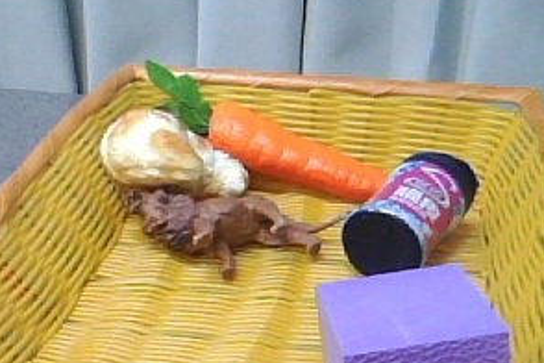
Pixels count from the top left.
(1) Does the small can at pixel x=393, y=234 measure wider than 29 millimetres across?
Solution: Yes.
(2) how long is the thing, the small can at pixel x=393, y=234
Solution: 88 millimetres.
(3) Please tell me the depth of the small can at pixel x=393, y=234 as seen from the camera.
Solution: 486 millimetres.
(4) The purple block is how far from the camera?
Solution: 329 millimetres.
